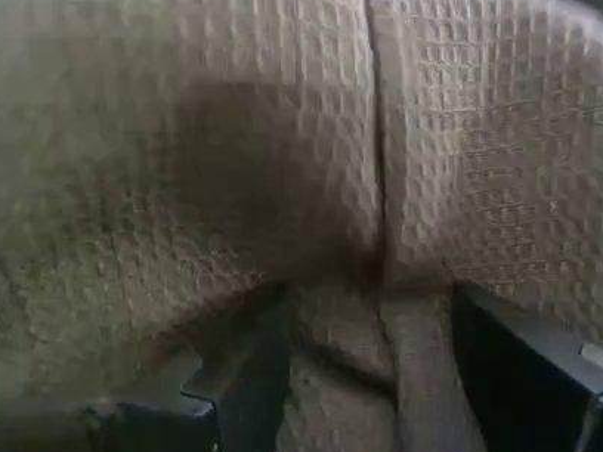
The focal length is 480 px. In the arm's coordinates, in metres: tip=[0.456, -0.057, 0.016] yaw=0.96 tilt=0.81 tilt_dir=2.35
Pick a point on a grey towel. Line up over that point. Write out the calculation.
Grey towel: at (374, 269)
Spot straight below the gripper: (376, 301)
Error right in the image ≈ -0.003 m
Error up in the image ≈ 0.004 m
Image right, in the arm's axes = (cos(yaw), sin(yaw)) = (cos(0.96), sin(0.96)) = (0.574, 0.819)
Image up, in the arm's axes = (-sin(yaw), cos(yaw)) = (-0.819, 0.574)
Move = error right × image right + error up × image up = -0.003 × (0.574, 0.819) + 0.004 × (-0.819, 0.574) = (-0.005, 0.000) m
Goal = tip + move = (0.456, -0.057) + (-0.005, 0.000) = (0.451, -0.057) m
Length of the move = √((-0.005)² + 0.000²) = 0.005 m
Lined up before moving (within 0.02 m)? 0.005 < 0.02, so yes
